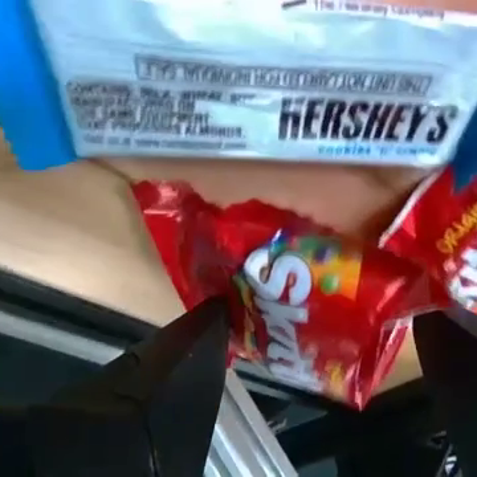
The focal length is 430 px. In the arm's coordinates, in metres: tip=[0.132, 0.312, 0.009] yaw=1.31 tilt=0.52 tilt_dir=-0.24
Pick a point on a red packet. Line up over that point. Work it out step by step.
Red packet: at (305, 312)
Where the gripper would land: (328, 311)
Gap right in the image ≈ -0.007 m
Gap up in the image ≈ 0.014 m
Image right, in the arm's axes = (cos(yaw), sin(yaw)) = (cos(1.31), sin(1.31)) = (0.258, 0.966)
Image up, in the arm's axes = (-sin(yaw), cos(yaw)) = (-0.966, 0.258)
Move = gap right × image right + gap up × image up = -0.007 × (0.258, 0.966) + 0.014 × (-0.966, 0.258) = (-0.015, -0.003) m
New position = tip + move = (0.132, 0.312) + (-0.015, -0.003) = (0.117, 0.309) m
Length of the move = √((-0.015)² + (-0.003)²) = 0.015 m
Already lined up (within 0.02 m)? 0.015 < 0.02, so yes
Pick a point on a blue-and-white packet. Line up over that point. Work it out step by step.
Blue-and-white packet: at (278, 92)
Where the gripper would land: (328, 311)
Gap right in the image ≈ -0.011 m
Gap up in the image ≈ 0.058 m
Image right, in the arm's axes = (cos(yaw), sin(yaw)) = (cos(1.31), sin(1.31)) = (0.258, 0.966)
Image up, in the arm's axes = (-sin(yaw), cos(yaw)) = (-0.966, 0.258)
Move = gap right × image right + gap up × image up = -0.011 × (0.258, 0.966) + 0.058 × (-0.966, 0.258) = (-0.059, 0.004) m
New position = tip + move = (0.132, 0.312) + (-0.059, 0.004) = (0.073, 0.316) m
Length of the move = √((-0.059)² + 0.004²) = 0.059 m
Already lined up (within 0.02 m)? 0.059 ≥ 0.02, so no
